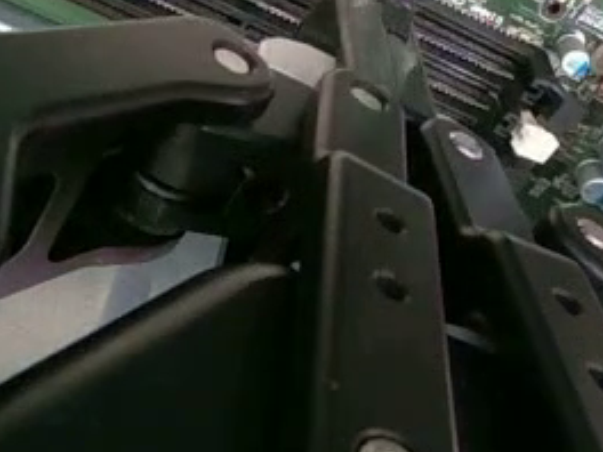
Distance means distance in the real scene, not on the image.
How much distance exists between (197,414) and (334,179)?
1.26 inches

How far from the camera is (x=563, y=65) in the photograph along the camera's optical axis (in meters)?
0.196

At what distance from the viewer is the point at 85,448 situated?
0.214 ft

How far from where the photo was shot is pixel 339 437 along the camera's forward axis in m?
0.067

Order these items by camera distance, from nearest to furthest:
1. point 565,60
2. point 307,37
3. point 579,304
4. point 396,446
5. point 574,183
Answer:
point 396,446 < point 579,304 < point 307,37 < point 565,60 < point 574,183

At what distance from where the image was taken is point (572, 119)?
7.66 inches

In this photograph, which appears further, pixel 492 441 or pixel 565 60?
pixel 565 60

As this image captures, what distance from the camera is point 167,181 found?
4.19 inches

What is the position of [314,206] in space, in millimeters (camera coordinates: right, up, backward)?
(1, 2, -94)

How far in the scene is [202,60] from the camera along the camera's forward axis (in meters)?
0.107

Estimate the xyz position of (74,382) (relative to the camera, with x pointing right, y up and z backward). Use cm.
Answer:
(-1.7, -1.2, -7.0)

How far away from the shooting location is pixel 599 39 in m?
0.201

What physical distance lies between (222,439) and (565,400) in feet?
0.101

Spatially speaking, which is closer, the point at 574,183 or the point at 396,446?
the point at 396,446

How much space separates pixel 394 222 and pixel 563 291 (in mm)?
19

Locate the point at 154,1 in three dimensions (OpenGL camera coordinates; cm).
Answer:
(-3.3, 5.0, -19.6)

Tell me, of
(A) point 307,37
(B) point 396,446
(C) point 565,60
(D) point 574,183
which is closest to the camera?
(B) point 396,446

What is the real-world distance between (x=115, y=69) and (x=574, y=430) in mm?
57

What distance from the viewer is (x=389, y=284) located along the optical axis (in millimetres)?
86

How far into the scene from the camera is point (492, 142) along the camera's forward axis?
0.209 m

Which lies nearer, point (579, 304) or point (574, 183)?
point (579, 304)

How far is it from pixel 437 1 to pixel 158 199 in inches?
4.33
